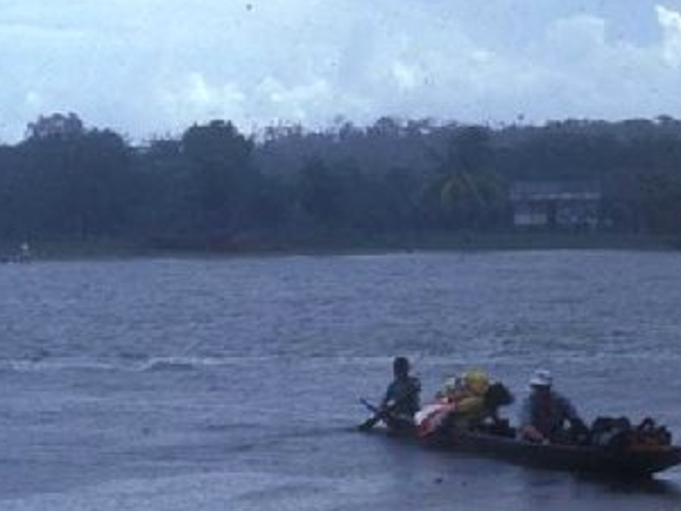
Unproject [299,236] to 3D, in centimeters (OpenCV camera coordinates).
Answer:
(-114, -53, 5320)

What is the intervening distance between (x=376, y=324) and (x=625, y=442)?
94.1 ft

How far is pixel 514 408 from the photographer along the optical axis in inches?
1036

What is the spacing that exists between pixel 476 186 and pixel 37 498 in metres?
25.1

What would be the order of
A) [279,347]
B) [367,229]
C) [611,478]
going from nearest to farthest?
[611,478] < [279,347] < [367,229]

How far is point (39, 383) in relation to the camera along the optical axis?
114 ft

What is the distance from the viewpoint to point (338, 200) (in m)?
51.6

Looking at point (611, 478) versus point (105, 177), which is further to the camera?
point (105, 177)

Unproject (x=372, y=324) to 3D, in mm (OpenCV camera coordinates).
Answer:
(799, 1743, 47624)

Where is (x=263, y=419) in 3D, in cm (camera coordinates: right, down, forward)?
(-112, 239, 2741)

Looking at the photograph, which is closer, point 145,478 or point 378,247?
point 145,478

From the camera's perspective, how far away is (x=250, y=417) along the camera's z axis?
27790 millimetres

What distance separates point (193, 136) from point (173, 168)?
3045mm

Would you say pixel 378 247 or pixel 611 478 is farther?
pixel 378 247

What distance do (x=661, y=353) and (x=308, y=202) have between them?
17564 millimetres

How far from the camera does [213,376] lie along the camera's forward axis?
35129 mm

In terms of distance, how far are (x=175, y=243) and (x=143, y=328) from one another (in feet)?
32.6

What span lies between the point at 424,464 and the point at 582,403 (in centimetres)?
697

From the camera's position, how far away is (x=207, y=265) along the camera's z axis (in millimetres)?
77065

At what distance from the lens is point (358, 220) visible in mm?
51667

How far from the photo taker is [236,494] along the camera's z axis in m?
19.6

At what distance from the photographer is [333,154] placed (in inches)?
1904

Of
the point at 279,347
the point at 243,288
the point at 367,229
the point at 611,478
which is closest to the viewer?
the point at 611,478
